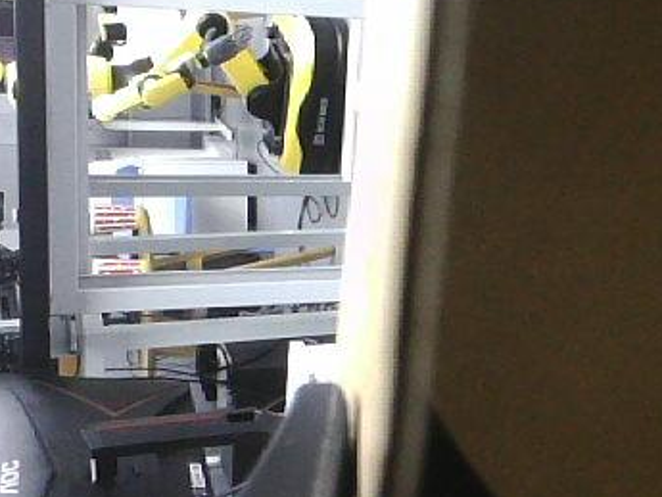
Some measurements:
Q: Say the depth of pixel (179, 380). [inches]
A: 79.7 in
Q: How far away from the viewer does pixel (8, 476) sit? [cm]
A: 168.2 cm
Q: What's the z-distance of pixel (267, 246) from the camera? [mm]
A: 3193 mm
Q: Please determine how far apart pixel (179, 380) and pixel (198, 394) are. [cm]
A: 5.0 cm
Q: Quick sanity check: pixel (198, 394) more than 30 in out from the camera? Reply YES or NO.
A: YES
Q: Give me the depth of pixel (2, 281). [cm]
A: 209.1 cm
